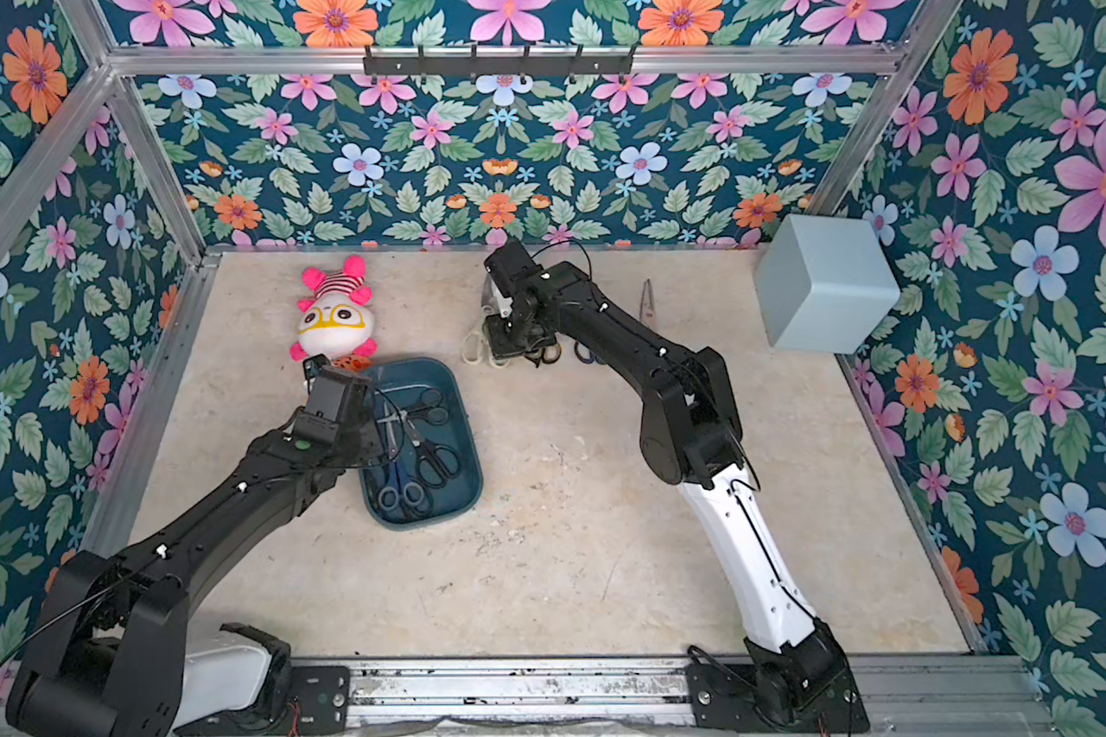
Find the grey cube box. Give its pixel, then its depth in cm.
(823, 283), 96.7 cm
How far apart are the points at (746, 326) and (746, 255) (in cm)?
18.7
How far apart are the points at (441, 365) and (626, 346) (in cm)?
34.2
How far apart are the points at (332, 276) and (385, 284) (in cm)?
10.9
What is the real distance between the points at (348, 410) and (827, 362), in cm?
83.3
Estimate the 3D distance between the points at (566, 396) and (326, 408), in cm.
46.6
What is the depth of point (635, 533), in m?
0.889
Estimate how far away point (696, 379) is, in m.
0.690
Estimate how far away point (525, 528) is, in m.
0.887
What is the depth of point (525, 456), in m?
0.961
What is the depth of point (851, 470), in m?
0.944
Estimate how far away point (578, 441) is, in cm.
97.4
